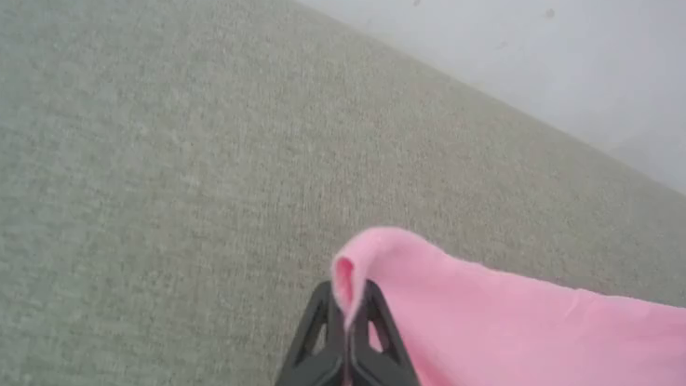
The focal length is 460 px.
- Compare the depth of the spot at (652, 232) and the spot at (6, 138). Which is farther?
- The spot at (652, 232).
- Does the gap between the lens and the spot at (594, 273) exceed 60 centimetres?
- No.
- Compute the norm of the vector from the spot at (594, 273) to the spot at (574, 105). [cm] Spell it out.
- Thirty-two centimetres.
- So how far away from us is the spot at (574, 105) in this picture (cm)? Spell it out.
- Fifty-four centimetres.
